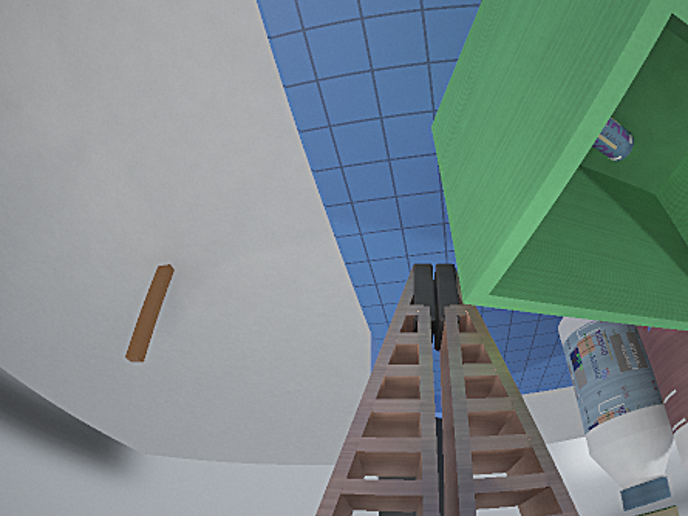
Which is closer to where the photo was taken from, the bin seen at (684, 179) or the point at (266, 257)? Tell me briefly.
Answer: Pretty sure it's the bin seen at (684, 179).
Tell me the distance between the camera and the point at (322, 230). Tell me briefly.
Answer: Around 4.9 feet.
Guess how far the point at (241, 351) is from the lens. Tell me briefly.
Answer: Depth: 7.3 feet.
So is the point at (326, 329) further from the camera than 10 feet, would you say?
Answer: Nope
